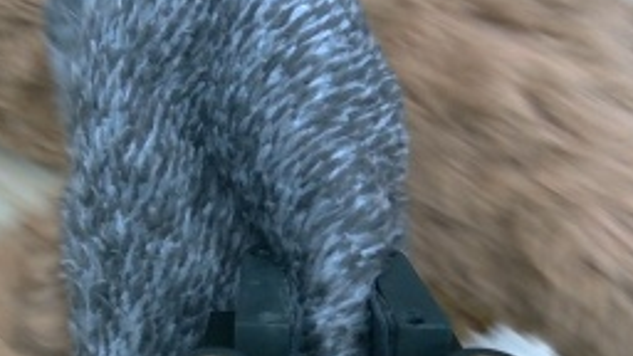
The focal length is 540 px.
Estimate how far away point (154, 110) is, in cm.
9.2
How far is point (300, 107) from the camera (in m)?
0.084
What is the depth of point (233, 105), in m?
0.088
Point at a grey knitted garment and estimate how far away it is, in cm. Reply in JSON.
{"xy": [231, 147], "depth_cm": 9.0}
